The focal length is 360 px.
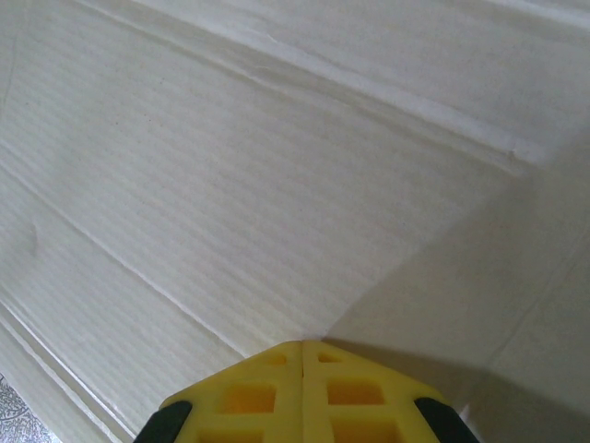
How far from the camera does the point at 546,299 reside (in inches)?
2.89

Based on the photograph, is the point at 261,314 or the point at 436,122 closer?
the point at 436,122

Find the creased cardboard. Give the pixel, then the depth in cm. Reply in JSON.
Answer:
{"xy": [277, 166], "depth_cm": 9.6}

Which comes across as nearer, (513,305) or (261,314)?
(513,305)

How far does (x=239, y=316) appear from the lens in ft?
0.340

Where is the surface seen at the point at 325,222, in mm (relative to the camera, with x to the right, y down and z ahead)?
(7, 0, 92)

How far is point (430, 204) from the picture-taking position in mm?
81

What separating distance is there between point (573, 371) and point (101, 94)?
151 mm

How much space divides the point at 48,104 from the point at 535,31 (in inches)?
6.08

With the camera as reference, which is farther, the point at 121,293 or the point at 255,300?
the point at 121,293

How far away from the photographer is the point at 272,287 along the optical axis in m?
0.099

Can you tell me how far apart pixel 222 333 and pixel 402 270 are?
56mm

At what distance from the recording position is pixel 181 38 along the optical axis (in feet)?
0.352

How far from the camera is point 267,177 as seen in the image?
0.320 feet

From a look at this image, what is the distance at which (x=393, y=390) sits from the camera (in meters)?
0.066

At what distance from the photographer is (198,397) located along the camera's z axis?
6.4 centimetres

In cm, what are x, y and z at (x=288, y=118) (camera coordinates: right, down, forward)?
(-0.3, -2.7, 9.4)

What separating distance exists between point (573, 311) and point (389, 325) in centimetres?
3.7
